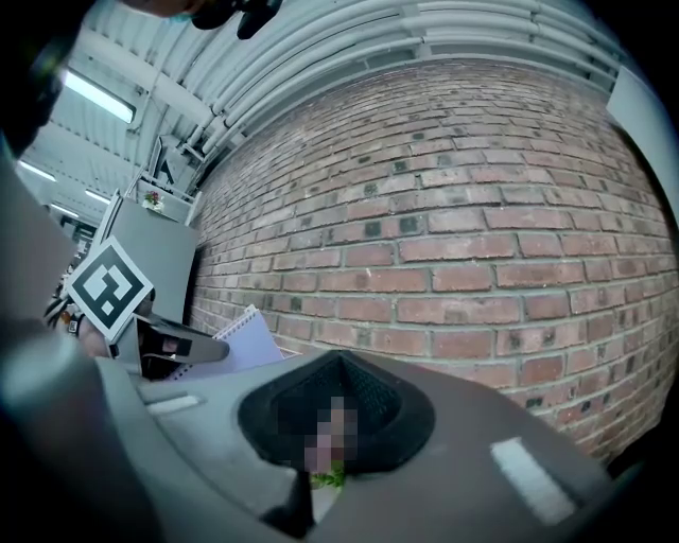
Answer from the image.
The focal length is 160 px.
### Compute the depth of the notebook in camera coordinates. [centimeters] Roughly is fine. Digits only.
21

